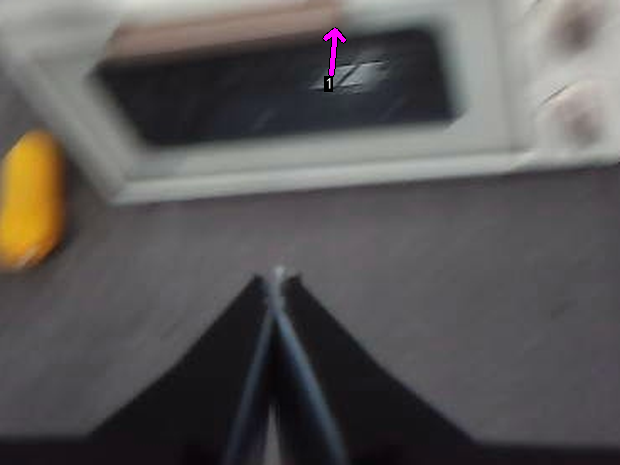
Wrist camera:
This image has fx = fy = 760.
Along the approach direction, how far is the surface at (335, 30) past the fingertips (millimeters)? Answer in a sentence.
Looking down the gripper's axis, the fingertips are behind the surface at (335, 30) by 271 millimetres.
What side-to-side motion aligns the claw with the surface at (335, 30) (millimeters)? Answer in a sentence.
The side-to-side move that centers the gripper on the surface at (335, 30) is 29 millimetres to the right.
